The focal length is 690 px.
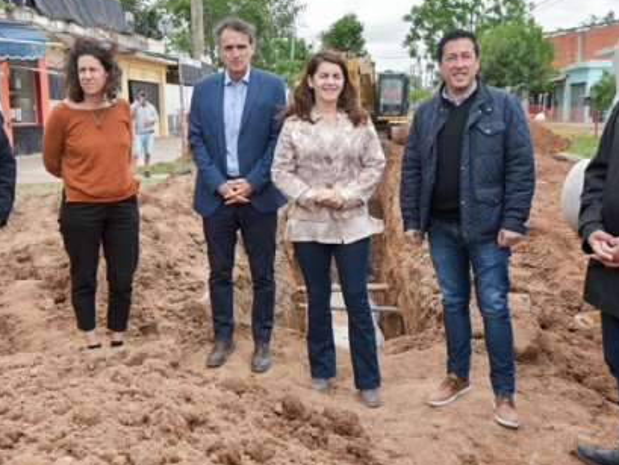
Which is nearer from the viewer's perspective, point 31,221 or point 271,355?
point 271,355

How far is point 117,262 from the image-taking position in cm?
436

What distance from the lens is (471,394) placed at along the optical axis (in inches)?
157

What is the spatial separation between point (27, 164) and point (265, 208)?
45.8 feet

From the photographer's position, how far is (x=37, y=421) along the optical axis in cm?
278

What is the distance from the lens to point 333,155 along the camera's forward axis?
3773mm

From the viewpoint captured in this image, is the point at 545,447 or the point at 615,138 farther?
the point at 545,447

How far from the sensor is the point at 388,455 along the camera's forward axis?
3335mm

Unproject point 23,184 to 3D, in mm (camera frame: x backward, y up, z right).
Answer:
(-12583, 884, -5203)

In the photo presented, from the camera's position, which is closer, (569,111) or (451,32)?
(451,32)

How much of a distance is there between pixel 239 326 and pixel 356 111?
2029mm

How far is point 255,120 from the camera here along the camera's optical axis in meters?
4.08

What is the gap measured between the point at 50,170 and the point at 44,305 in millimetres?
1922

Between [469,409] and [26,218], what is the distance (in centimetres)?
730

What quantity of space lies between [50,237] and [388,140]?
50.2ft

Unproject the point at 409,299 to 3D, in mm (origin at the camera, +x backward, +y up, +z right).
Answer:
(-8011, -766, 1154)

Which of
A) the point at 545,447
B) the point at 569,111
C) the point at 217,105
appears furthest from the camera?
the point at 569,111

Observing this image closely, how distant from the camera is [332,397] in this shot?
157 inches

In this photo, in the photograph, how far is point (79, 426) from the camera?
9.06 feet

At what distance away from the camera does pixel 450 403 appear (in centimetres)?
385

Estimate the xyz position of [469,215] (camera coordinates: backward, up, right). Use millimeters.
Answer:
(-3476, 84, 805)

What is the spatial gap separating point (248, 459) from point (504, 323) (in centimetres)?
151

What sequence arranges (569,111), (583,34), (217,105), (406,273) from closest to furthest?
(217,105) < (406,273) < (569,111) < (583,34)
